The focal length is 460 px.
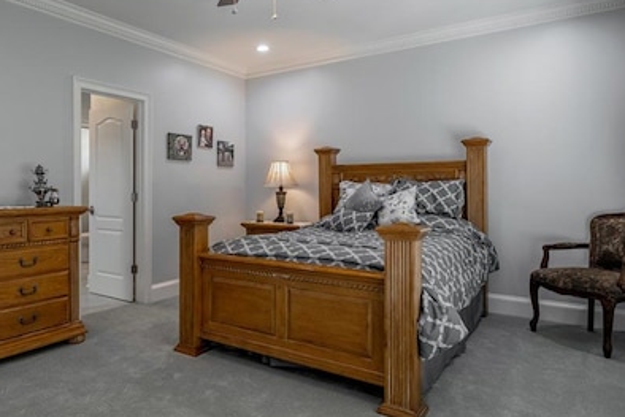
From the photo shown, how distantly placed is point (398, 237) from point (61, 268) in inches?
91.9

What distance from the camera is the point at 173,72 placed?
4.60 meters

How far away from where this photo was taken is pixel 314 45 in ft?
15.8

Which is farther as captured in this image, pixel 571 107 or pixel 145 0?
pixel 571 107

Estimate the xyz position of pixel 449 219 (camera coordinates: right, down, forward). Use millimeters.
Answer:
(1121, 85, 4132)

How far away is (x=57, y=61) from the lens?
3.47 m

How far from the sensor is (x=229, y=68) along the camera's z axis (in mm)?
5357

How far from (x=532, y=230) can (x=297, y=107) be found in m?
2.68

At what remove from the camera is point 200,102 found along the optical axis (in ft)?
16.3

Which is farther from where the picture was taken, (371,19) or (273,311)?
(371,19)

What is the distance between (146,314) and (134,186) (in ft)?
4.18

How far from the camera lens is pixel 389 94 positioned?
4880 millimetres

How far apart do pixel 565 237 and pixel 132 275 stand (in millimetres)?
3941

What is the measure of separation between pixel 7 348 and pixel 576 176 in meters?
4.53

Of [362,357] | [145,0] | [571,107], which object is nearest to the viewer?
[362,357]

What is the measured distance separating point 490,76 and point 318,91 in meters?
1.76

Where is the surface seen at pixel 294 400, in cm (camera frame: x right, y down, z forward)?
(-12, 103, 253)

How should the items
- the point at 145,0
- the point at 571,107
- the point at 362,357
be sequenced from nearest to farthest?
1. the point at 362,357
2. the point at 145,0
3. the point at 571,107

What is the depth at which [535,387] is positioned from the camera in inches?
113

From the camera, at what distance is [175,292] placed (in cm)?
475

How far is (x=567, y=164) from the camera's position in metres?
4.22

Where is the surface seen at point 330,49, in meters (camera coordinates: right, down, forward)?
(0.17, -1.73, 5.01)

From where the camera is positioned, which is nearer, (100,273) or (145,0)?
(145,0)
